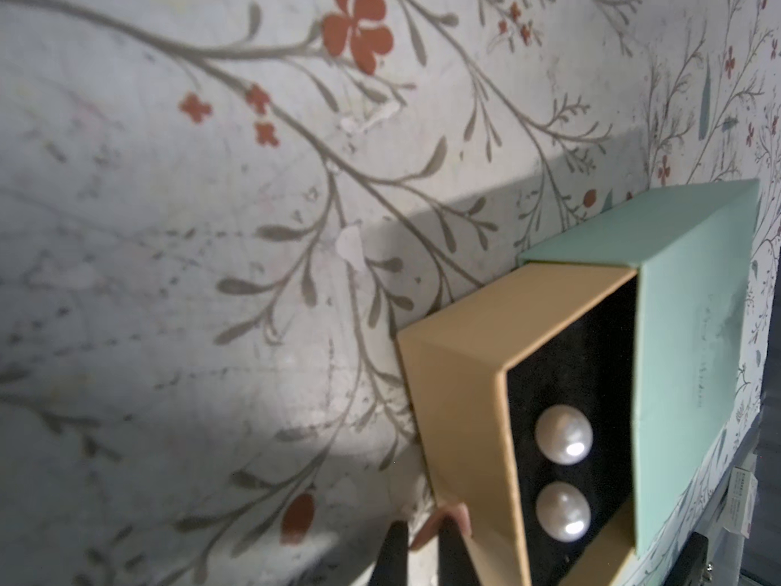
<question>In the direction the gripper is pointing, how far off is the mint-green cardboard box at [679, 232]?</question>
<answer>36 mm or so.</answer>
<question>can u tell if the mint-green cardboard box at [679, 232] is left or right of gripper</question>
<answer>Right, that's it.</answer>
